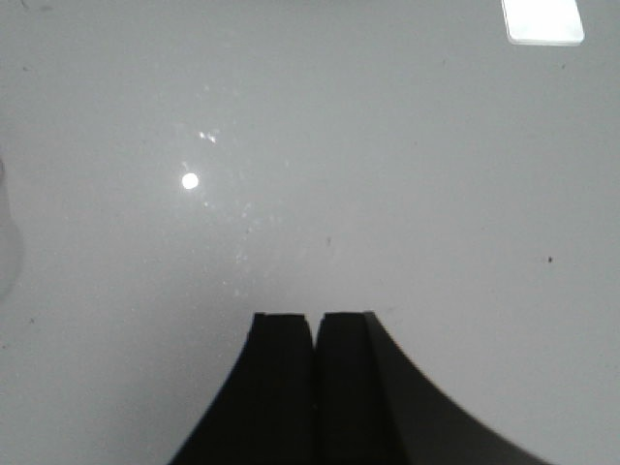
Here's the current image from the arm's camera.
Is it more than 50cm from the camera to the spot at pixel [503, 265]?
No
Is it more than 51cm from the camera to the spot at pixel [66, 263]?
No
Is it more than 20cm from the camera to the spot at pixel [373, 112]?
Yes
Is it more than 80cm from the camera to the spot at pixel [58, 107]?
No
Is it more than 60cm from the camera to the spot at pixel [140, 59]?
No
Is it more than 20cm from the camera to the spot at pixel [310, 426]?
No
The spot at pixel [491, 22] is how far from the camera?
42.3cm
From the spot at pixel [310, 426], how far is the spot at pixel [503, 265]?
28.0cm
